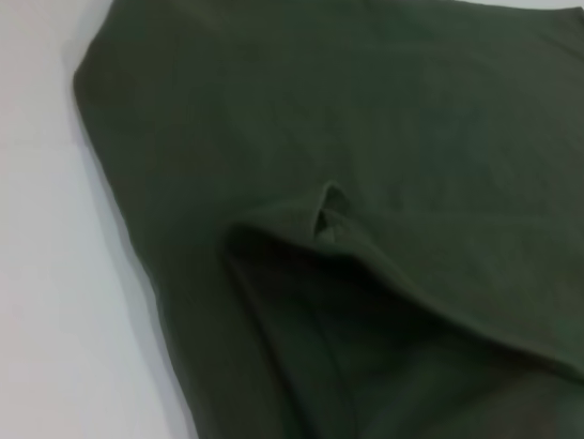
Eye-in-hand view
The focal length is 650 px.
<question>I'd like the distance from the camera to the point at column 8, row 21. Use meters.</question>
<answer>0.345</answer>
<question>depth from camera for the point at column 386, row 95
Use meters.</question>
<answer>0.407</answer>
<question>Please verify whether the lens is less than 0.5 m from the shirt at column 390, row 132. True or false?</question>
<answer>True.</answer>
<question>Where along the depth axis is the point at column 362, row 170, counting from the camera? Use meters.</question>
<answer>0.348</answer>
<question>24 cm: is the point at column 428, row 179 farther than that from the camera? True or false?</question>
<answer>True.</answer>
